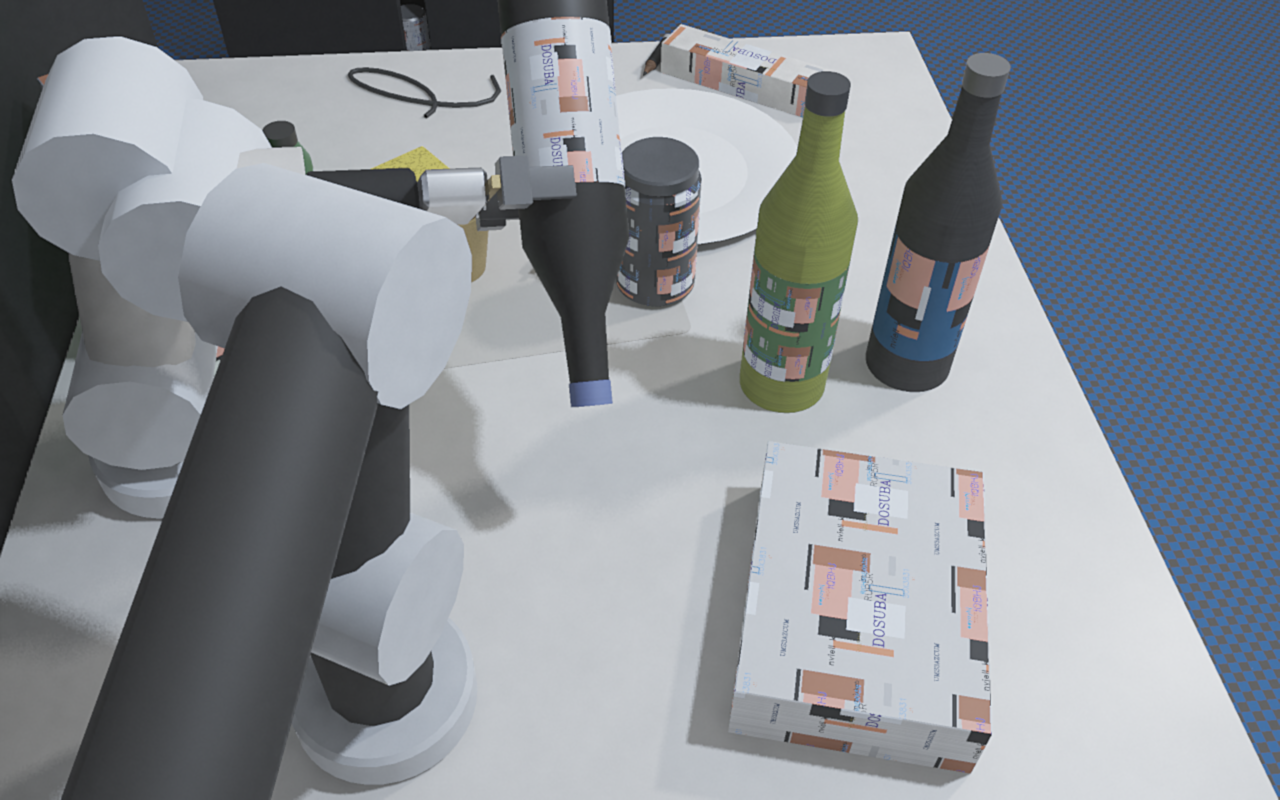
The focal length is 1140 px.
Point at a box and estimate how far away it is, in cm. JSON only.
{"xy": [737, 69], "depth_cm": 127.8}
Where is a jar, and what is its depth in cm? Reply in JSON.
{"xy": [660, 221], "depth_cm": 98.5}
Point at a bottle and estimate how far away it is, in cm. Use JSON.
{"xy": [940, 241], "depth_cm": 87.6}
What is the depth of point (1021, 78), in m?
2.69
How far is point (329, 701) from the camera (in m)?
0.75
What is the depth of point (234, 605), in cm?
44.5
